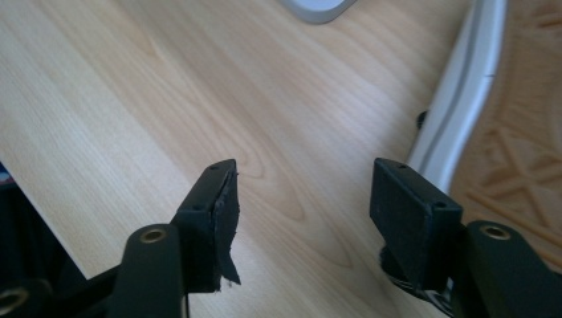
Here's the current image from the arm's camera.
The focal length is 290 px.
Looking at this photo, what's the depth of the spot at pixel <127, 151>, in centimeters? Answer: 18.6 centimeters
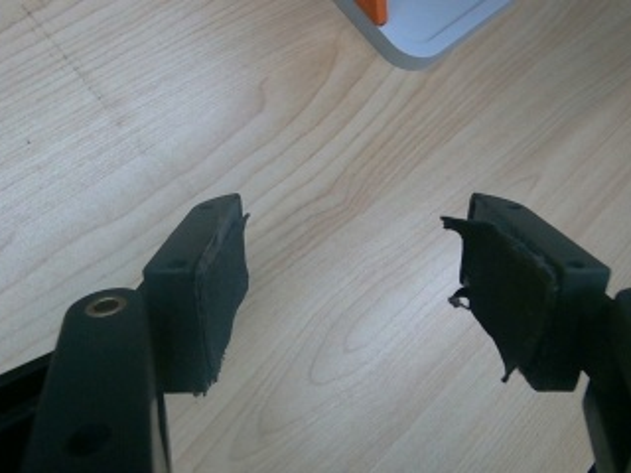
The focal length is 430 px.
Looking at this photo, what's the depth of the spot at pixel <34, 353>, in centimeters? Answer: 17.1 centimeters
